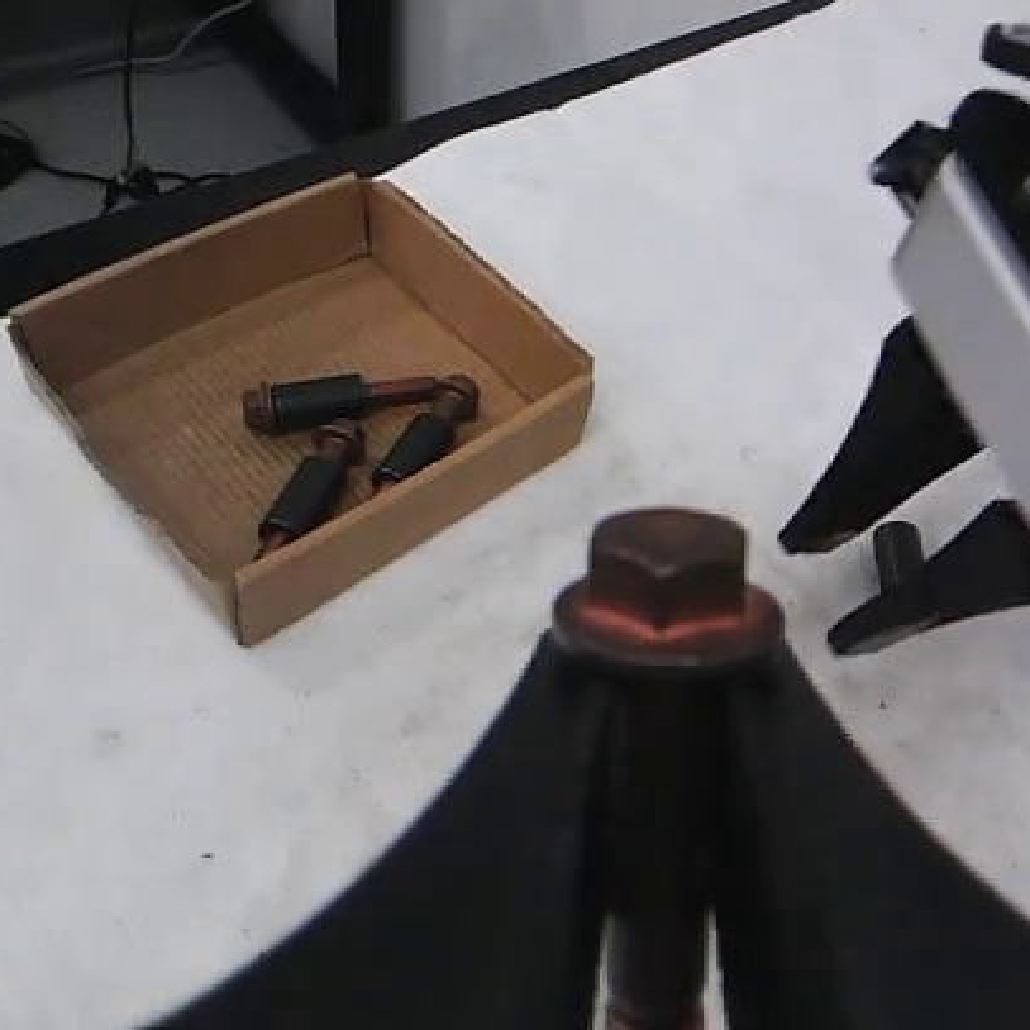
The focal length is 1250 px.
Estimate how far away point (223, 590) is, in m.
0.395
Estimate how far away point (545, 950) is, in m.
0.068
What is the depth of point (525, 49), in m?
1.426
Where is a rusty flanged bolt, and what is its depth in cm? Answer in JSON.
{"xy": [666, 598], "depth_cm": 10.0}
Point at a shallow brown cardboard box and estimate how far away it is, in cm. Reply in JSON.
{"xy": [335, 277], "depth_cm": 54.8}
